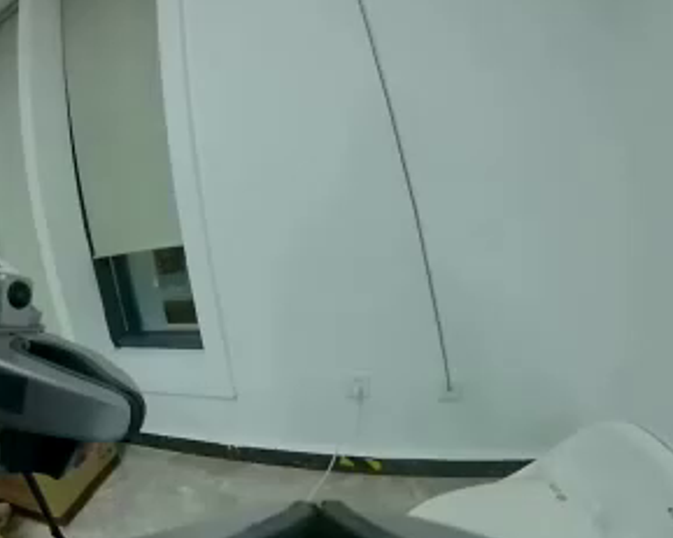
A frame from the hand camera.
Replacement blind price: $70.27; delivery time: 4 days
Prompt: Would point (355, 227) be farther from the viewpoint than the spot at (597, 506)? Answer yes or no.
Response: yes

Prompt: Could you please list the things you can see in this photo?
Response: I can see a white wall, a window with a blind, wall sockets, cables, a grey and black device, a box, a smooth white object, the floor and the dark gripper tips.

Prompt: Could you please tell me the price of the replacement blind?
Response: $70.27

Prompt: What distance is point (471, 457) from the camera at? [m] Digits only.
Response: 1.25

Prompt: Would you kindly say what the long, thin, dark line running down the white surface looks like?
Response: It looks like a thin dark cable running down the wall.

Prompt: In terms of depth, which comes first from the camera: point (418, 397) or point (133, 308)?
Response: point (418, 397)

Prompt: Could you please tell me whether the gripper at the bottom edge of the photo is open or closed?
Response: The gripper appears to be closed, as its dark tips meet at the bottom of the view.

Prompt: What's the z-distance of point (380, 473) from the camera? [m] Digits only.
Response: 1.32

